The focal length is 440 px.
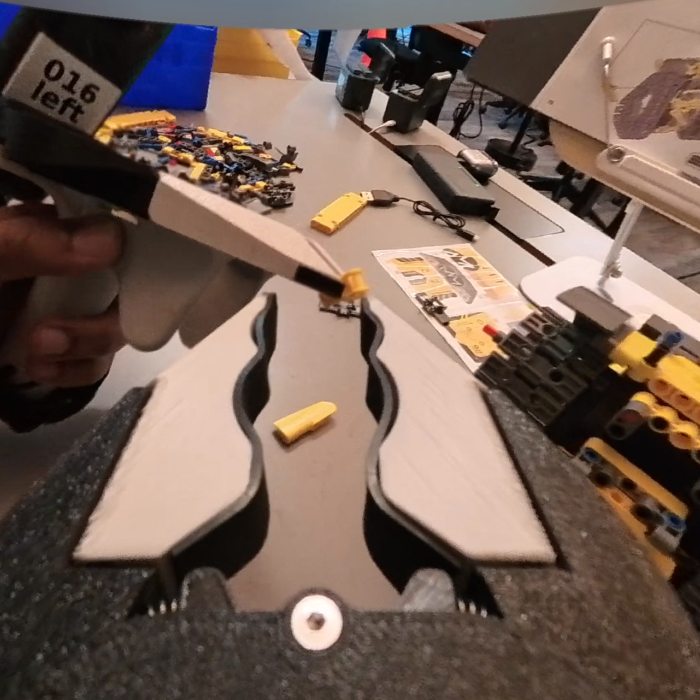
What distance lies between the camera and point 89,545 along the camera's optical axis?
2.46 inches

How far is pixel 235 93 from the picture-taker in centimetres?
64.7

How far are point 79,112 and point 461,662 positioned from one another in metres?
0.243

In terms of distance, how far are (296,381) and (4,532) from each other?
8.70 inches

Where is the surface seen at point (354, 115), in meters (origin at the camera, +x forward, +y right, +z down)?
(0.712, 0.005, -0.384)

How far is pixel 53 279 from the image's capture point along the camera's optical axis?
0.550 ft

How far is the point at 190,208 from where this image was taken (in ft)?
0.428

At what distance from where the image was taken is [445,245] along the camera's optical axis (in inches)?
18.54

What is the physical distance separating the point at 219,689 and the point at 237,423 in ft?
0.146

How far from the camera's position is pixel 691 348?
191 millimetres

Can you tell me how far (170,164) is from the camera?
17.12 inches

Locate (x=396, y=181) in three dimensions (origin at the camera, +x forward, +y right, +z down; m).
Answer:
(0.561, 0.057, -0.217)

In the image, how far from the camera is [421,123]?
0.738 metres

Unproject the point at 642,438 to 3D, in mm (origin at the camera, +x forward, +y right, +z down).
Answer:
(178, 112, 34)

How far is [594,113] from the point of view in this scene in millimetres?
346
